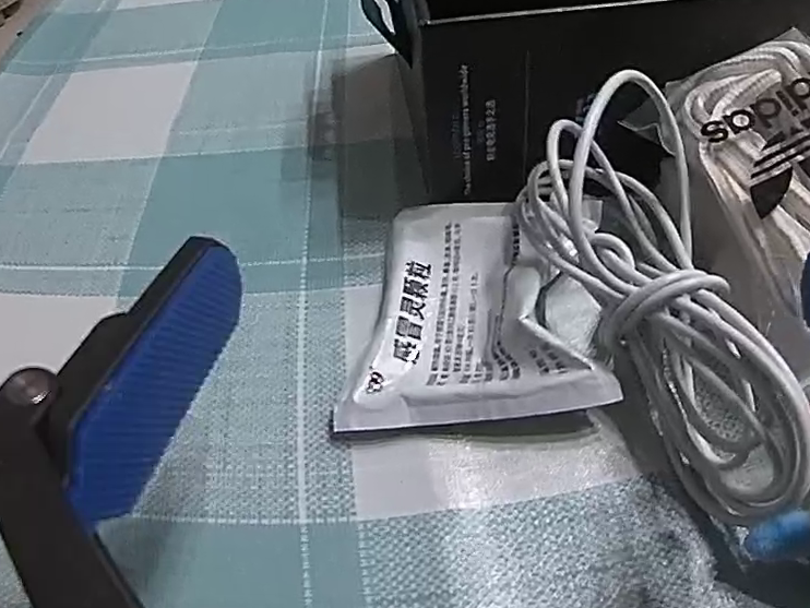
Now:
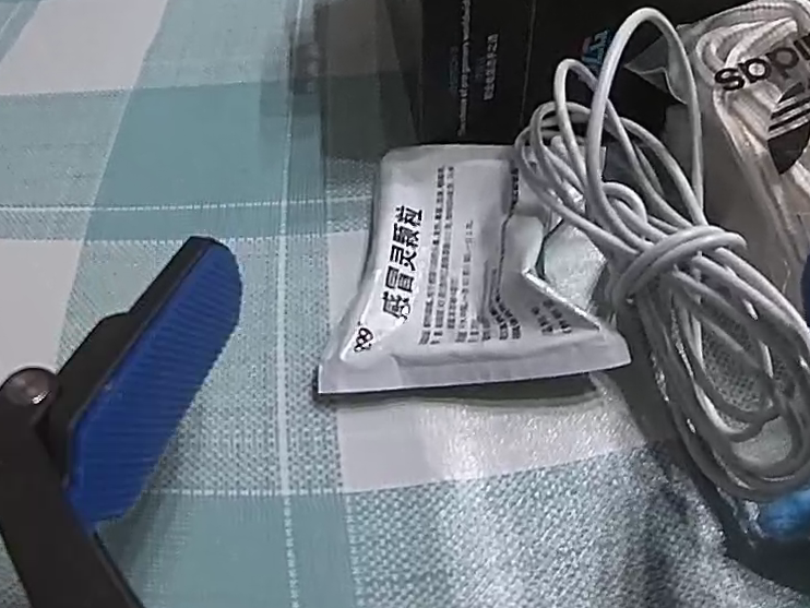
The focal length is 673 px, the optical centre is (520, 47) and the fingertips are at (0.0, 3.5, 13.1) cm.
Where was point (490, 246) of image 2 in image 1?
[493, 295]
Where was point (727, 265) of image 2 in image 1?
[711, 308]
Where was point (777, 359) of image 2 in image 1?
[758, 395]
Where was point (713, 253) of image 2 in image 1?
[698, 296]
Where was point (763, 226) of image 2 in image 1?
[748, 268]
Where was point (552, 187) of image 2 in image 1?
[548, 240]
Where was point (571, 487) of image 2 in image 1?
[569, 515]
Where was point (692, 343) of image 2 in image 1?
[683, 381]
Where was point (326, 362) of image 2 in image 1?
[342, 404]
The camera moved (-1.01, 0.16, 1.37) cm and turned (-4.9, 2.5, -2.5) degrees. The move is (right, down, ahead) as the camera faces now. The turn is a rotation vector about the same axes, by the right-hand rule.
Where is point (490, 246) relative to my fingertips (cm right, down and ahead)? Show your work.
Match in image 1: (493, 295)
Lens distortion: small
With the camera's turn undone = (493, 295) rotated by (4.9, -2.5, 2.5) degrees = (455, 230)
Parallax in x = 455 - 490 = -35 px
Pixels from centre = 455 - 520 = -65 px
Depth = (focal length * move right - pixels from centre * move ahead) / parallax = (673 * (-1.01) - (-65) * 1.37) / (-35) = (-679.73 - (-89.05)) / (-35) = -590.68 / (-35) = 16.9 cm
Right of the camera: about -0.8 cm
Down from the camera: about 5.2 cm
From the fingertips = (right, down, depth) - fingertips = (-0.8, 5.2, 16.9) - (0.0, 3.5, 13.1) = (-0.8, 1.7, 3.8) cm
Between the fingers? no
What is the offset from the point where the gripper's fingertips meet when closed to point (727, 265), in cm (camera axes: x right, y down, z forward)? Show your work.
Match in image 1: (711, 308)
Lens distortion: significant, but it mostly cancels in the depth
With the camera's turn undone = (711, 308) rotated by (4.9, -2.5, 2.5) degrees = (665, 248)
Parallax in x = 665 - 727 = -62 px
Pixels from centre = 665 - 520 = 145 px
Depth = (focal length * move right - pixels from centre * move ahead) / parallax = (673 * (-1.01) - 145 * 1.37) / (-62) = (-679.73 - 198.65) / (-62) = -878.38 / (-62) = 14.2 cm
Right of the camera: about 4.7 cm
Down from the camera: about 5.0 cm
From the fingertips = (right, down, depth) - fingertips = (4.7, 5.0, 14.2) - (0.0, 3.5, 13.1) = (4.7, 1.5, 1.1) cm
Between the fingers? maybe
